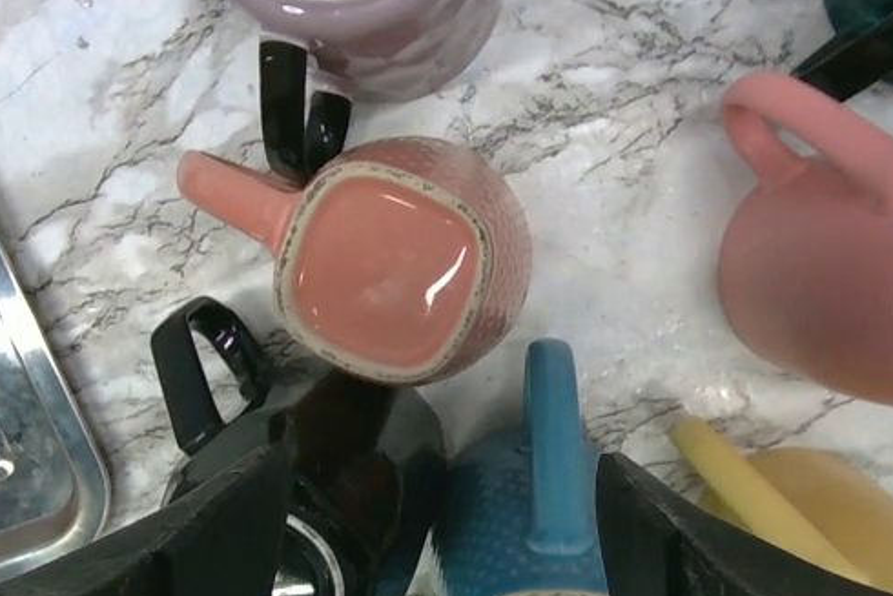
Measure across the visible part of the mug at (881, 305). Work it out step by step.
Real size ≈ 7.1 cm
Endpoints: (878, 402), (887, 136)
Size in the image = √((887 - 878)² + (402 - 136)²) = 266 px
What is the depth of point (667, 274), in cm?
27.0
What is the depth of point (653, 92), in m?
0.26
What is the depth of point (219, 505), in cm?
11.4
